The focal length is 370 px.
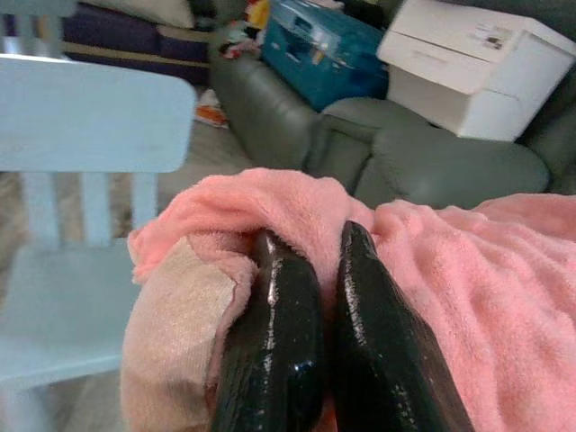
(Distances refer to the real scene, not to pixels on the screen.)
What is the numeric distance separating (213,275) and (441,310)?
0.191ft

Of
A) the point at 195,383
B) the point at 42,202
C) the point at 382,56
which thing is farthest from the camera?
the point at 382,56

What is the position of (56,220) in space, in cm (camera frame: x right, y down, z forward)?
(-47.0, 1.2, 72.7)

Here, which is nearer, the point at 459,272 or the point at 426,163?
the point at 459,272

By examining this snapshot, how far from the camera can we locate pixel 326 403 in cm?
6.5

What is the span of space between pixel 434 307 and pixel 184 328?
6.1cm

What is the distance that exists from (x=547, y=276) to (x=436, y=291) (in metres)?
0.04

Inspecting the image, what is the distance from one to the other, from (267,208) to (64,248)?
0.83 meters

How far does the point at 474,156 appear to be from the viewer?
3.283 ft

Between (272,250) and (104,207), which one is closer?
(272,250)

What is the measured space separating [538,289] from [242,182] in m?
0.10

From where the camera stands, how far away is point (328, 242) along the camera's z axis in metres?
0.08

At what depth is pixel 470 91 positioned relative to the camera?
92.4 cm

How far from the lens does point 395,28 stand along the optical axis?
1097mm

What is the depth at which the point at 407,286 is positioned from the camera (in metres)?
0.10

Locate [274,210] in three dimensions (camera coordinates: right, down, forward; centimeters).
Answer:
(-0.4, -0.1, 8.8)

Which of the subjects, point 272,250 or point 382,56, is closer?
point 272,250

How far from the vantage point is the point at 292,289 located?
2.61 inches

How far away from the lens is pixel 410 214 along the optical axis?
0.418ft

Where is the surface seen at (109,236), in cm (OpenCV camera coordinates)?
(-39.6, 4.6, 79.3)

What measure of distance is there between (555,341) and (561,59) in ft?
4.16

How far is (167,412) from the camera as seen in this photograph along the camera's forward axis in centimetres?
7.1

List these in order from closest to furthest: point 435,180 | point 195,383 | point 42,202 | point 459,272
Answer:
point 195,383, point 459,272, point 42,202, point 435,180
